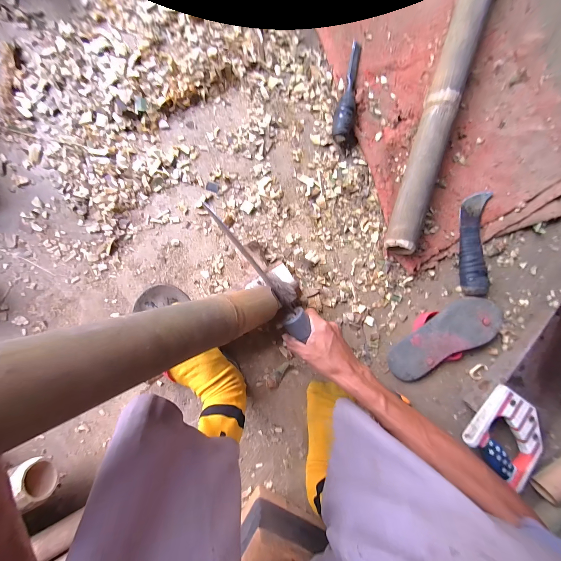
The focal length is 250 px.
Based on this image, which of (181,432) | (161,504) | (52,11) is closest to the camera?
(161,504)

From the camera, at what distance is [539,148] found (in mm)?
509

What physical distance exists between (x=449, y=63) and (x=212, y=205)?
0.507m

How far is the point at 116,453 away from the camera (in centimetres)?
19.4

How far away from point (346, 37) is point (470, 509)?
679 mm

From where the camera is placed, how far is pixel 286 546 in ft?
1.245

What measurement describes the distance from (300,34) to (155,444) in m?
0.686

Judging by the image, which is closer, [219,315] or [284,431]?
[219,315]

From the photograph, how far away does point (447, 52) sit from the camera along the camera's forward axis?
18.16 inches

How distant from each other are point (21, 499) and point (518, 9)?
4.088 ft

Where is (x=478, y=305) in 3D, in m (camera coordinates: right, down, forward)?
(0.372, 0.048, 0.466)

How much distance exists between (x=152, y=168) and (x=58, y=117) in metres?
0.181

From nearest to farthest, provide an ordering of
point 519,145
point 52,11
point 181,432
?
1. point 181,432
2. point 52,11
3. point 519,145

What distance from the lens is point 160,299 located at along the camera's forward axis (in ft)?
1.233

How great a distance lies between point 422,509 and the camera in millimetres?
172

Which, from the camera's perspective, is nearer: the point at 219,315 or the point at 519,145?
the point at 219,315

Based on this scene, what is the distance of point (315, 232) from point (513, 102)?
0.494 meters

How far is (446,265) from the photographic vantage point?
50.2cm

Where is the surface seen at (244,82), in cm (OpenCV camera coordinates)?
(-6.8, -37.4, 46.8)

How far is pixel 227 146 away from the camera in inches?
18.58

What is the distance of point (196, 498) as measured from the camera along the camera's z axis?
8.55 inches

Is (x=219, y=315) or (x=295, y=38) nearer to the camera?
(x=219, y=315)

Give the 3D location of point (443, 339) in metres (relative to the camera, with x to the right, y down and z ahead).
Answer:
(0.310, 0.113, 0.473)
